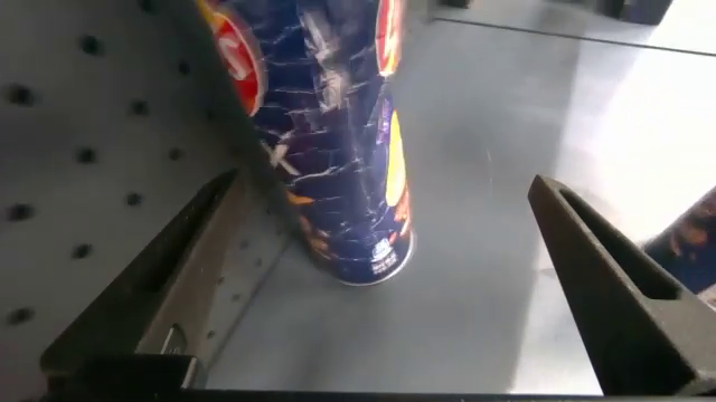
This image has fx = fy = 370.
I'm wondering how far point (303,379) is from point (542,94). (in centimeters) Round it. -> It's about 29 cm.
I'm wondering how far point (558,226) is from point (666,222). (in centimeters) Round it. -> It's about 20 cm.
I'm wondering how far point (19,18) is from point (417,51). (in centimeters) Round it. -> It's about 32 cm.
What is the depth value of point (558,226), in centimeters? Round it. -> Maybe 11 cm.
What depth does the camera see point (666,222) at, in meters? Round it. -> 0.25 m or so.
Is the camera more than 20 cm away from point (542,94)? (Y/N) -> Y.
